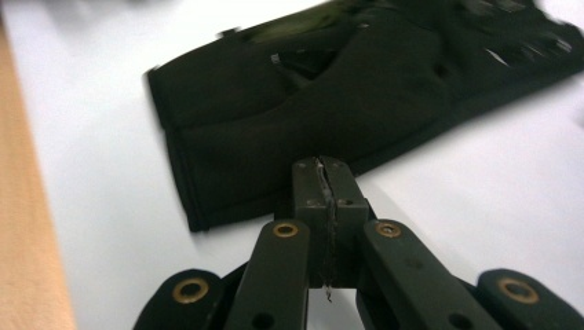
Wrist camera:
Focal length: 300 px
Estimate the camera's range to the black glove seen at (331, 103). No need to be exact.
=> roughly 5 in
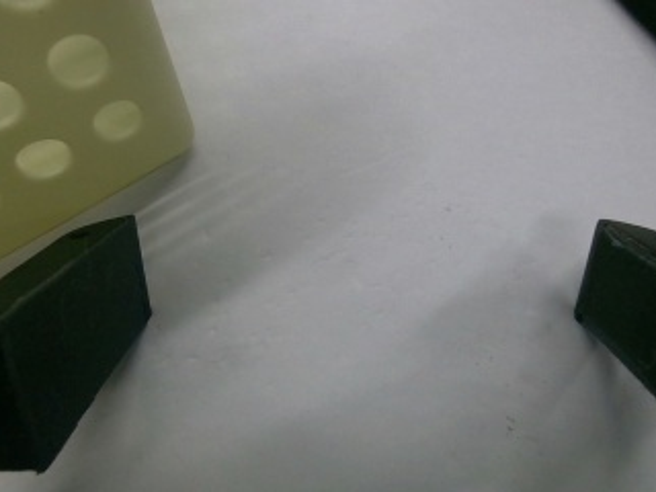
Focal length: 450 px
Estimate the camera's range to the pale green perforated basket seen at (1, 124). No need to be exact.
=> roughly 3 in
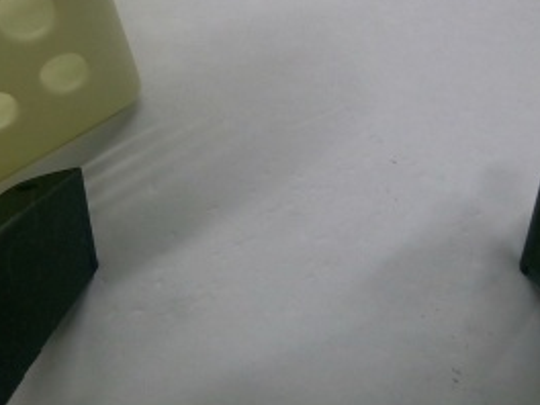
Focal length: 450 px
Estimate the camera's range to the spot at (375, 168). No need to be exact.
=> roughly 4 in
